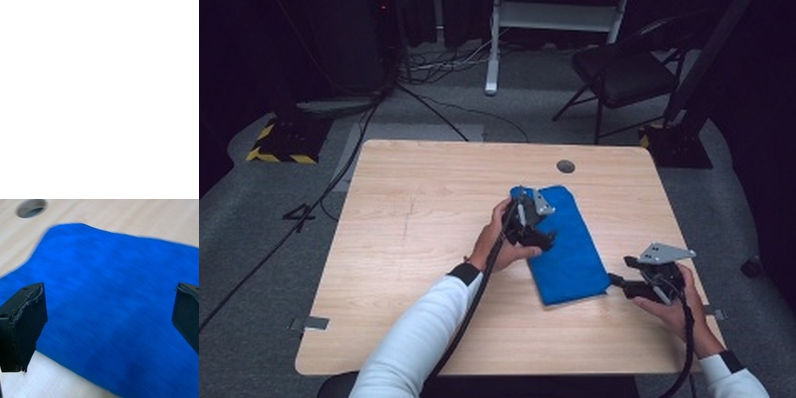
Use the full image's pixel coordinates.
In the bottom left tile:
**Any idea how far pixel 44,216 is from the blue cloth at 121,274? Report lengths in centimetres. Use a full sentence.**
The real-world distance between pixel 44,216 and the blue cloth at 121,274 is approximately 15.7 cm.

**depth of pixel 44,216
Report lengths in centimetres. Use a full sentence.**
The estimated depth of pixel 44,216 from the camera is 26.2 cm.

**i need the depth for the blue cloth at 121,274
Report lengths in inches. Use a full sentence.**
The blue cloth at 121,274 has a depth from the camera of 7.5 in.

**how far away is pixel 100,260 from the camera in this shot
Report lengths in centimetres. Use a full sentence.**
In camera coordinates, pixel 100,260 has a depth of 20.4 cm.

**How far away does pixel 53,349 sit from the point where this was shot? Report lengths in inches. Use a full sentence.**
Looking through the camera, pixel 53,349 is about 6.3 in away.

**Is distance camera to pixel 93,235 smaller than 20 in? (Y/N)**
Y.

